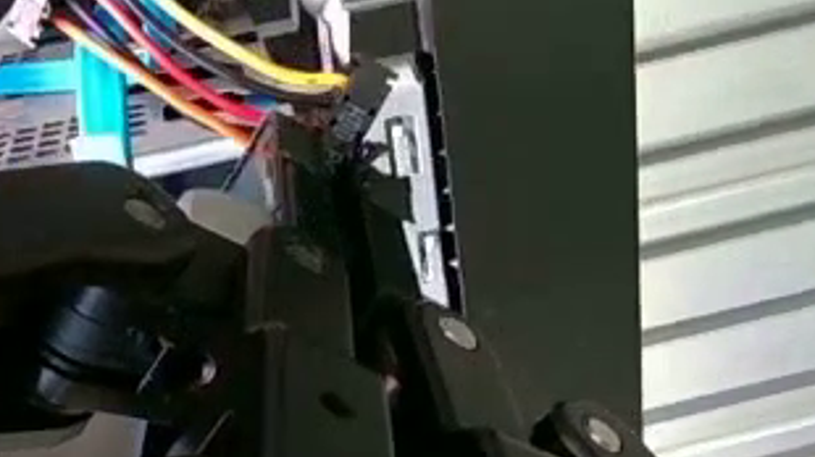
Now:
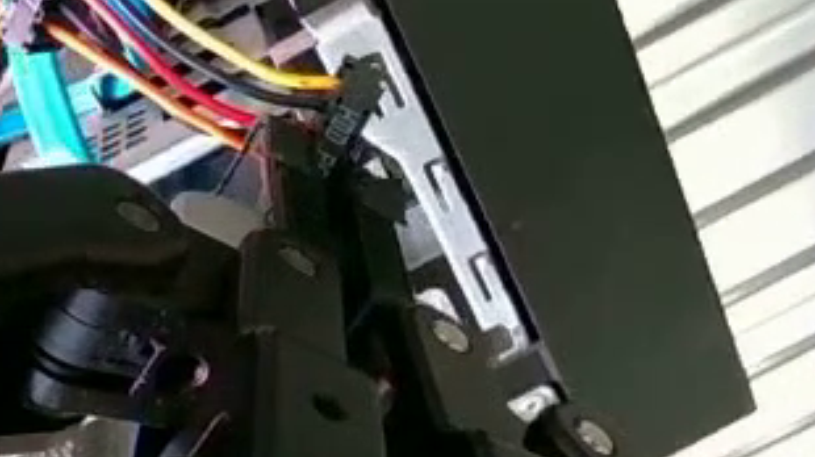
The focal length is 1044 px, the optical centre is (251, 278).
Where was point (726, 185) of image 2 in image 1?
hidden
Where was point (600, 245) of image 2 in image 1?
[556, 352]
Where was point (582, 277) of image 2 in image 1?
[531, 377]
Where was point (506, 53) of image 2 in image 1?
[527, 152]
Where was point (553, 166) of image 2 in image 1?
[537, 268]
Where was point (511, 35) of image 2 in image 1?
[537, 136]
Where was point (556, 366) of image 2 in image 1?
hidden
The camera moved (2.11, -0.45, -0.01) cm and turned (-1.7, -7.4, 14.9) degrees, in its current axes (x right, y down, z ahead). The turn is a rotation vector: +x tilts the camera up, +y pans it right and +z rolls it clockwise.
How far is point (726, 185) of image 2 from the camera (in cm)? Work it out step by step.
Match in image 1: hidden, so can't triangulate
Estimated depth ~ 39.8 cm
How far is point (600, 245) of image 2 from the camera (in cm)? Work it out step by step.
Match in image 1: (556, 352)
Lens distortion: small
With the camera's turn undone = (556, 352) rotated by (1.7, 7.4, -14.9) degrees = (713, 221)
Disparity in x = 713 - 600 = 113 px
Pixels from centre = 713 - 251 = 462 px
Depth = (focal length * move right - pixels from centre * move ahead) / disparity = (1044 * 2.11 - 462 * (-0.01)) / 113 = (2202.84 - (-4.62)) / 113 = 2207.46 / 113 = 19.5 cm
